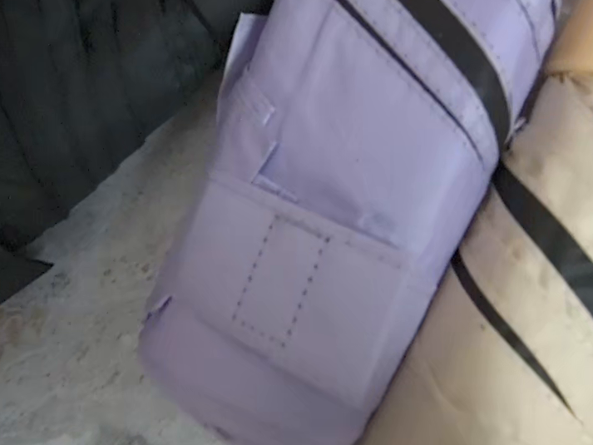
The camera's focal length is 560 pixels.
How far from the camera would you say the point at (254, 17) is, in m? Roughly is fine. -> 0.14 metres
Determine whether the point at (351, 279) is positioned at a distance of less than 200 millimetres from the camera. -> yep
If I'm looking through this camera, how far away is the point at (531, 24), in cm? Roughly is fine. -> 12 centimetres
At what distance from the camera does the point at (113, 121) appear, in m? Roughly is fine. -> 0.14 metres
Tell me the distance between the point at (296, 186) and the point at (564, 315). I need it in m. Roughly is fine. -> 0.06 metres
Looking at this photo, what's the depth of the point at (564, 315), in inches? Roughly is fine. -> 4 inches
